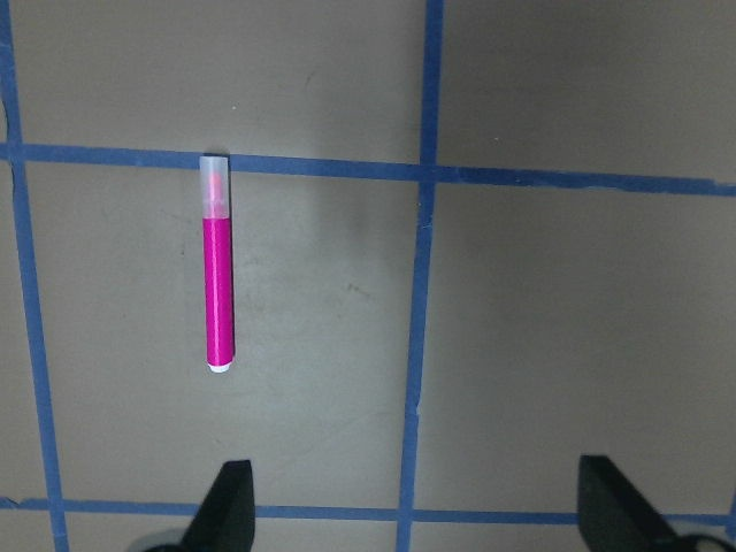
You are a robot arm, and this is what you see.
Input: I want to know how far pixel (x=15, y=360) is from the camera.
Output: About 34.2 cm.
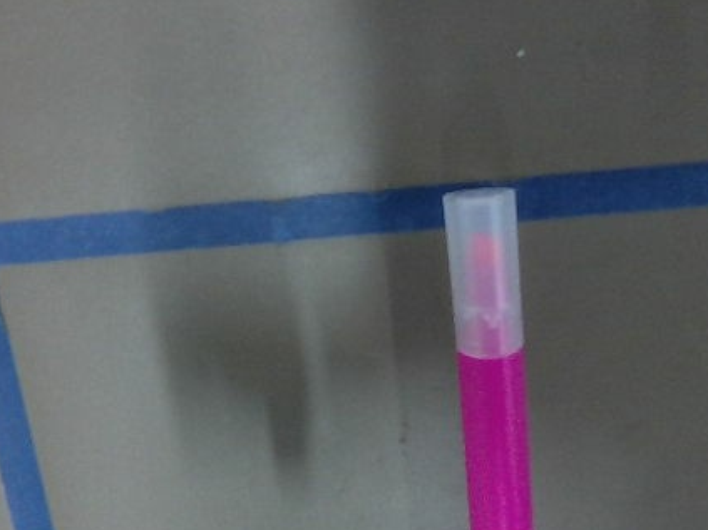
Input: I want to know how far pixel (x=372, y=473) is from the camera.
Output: About 19.1 cm.
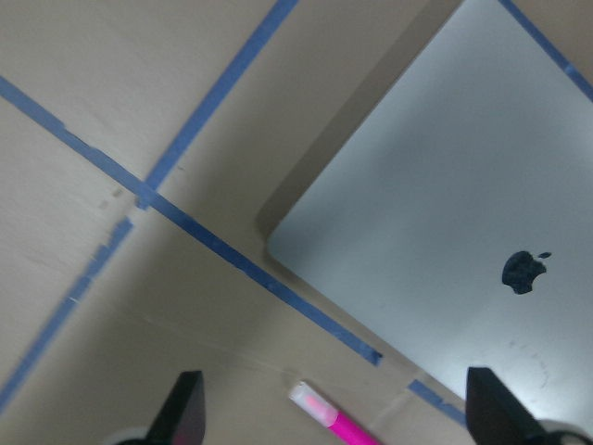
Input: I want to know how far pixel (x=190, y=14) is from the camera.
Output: About 26.2 cm.
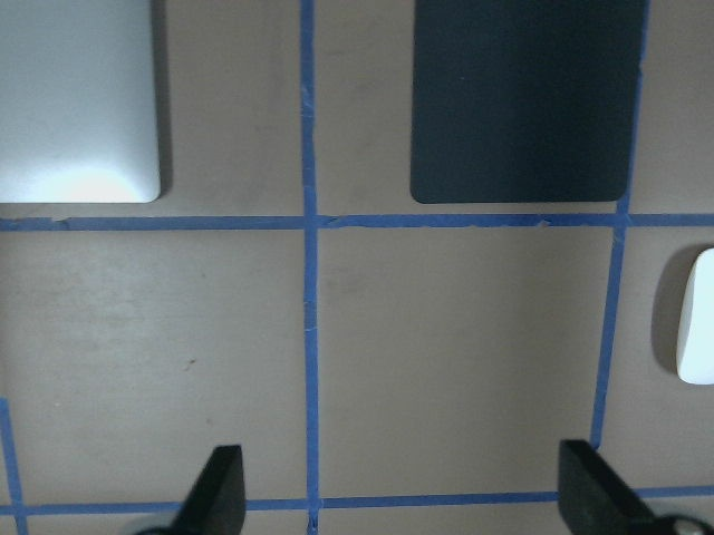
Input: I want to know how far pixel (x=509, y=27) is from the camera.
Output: About 36.0 cm.
